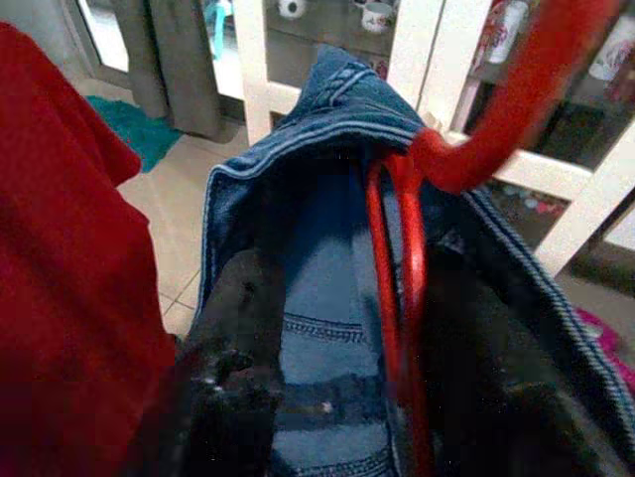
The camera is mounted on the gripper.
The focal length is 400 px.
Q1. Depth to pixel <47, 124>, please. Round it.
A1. 31 cm.

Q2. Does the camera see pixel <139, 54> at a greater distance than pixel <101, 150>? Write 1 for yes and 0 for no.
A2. 1

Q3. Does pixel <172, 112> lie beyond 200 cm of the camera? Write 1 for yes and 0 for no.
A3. 0

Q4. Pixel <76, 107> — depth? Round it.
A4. 35 cm.

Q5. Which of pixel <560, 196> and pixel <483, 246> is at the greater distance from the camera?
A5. Pixel <560, 196>.

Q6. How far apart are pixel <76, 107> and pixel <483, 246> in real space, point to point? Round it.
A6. 38 cm.

